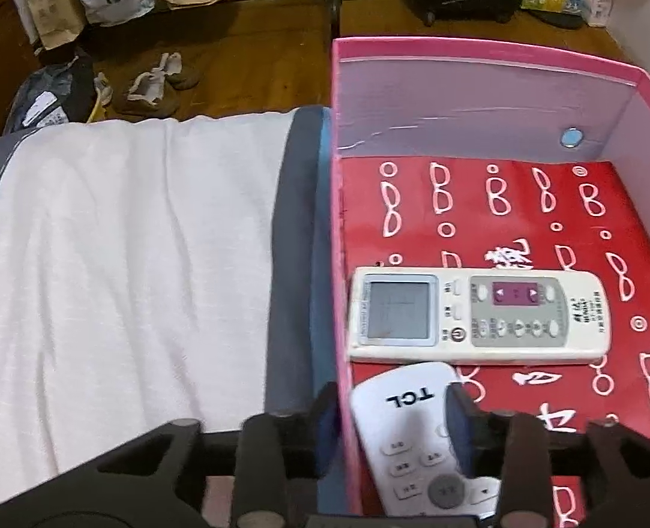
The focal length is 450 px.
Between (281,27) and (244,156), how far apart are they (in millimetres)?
1155

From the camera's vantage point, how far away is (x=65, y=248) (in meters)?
0.309

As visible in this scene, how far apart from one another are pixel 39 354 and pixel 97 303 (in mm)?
58

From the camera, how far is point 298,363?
252 mm

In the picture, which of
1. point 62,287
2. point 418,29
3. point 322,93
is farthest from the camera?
point 418,29

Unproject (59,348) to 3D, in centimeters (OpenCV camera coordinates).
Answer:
(-18.4, 5.3, 26.4)

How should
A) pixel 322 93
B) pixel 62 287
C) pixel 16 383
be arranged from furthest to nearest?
pixel 322 93, pixel 62 287, pixel 16 383

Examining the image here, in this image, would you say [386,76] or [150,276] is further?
[150,276]

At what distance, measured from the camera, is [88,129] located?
40.1 cm

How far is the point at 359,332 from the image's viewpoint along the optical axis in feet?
0.747

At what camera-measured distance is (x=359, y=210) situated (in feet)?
0.914

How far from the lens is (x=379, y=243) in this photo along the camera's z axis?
26.6 cm

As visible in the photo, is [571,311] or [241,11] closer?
[571,311]

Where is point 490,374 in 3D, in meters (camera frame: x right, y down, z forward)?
(0.083, 0.056, 0.212)

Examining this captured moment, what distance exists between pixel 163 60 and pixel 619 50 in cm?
152.2

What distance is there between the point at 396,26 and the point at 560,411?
1360 mm

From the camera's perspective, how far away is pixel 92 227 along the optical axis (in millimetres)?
318

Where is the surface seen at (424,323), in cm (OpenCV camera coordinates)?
(5.0, 3.0, 22.3)

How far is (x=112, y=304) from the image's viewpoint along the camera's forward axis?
281 mm

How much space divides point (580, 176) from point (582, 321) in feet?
0.419

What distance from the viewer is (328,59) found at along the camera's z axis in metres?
1.168

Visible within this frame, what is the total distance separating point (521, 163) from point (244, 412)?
0.244 meters

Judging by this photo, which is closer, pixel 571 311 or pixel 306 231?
pixel 571 311
